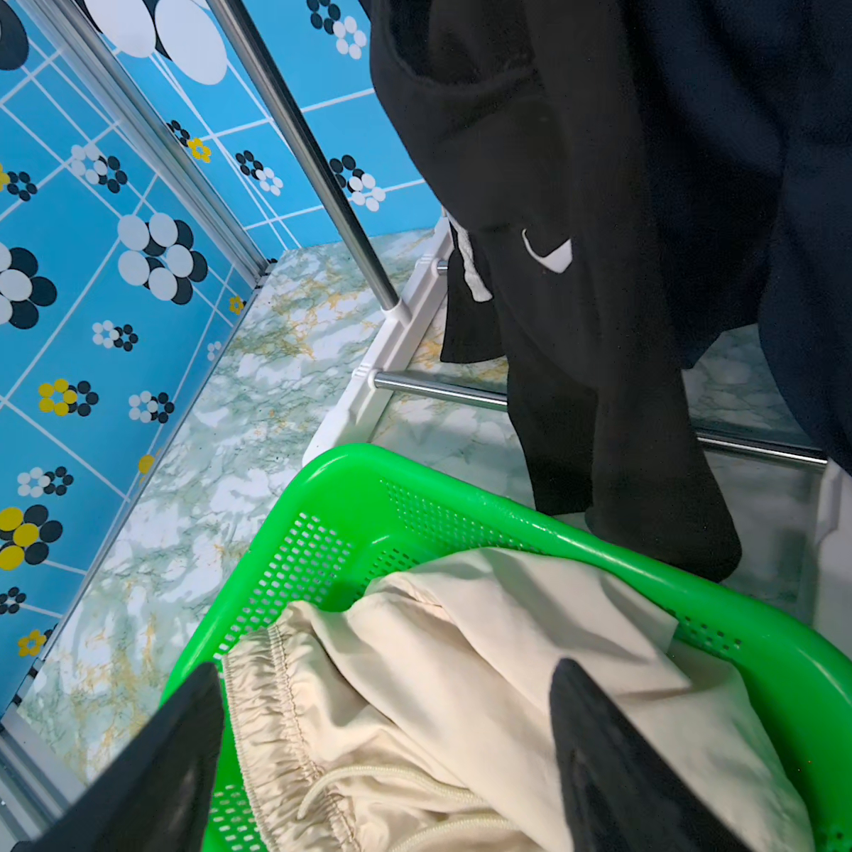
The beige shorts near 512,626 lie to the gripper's right.
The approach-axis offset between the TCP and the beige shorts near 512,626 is 117 mm.
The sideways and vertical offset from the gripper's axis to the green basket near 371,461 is 2 mm to the left and 109 mm down.
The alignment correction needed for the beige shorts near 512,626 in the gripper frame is 73 mm to the right and 117 mm down.
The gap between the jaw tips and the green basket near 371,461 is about 281 mm.
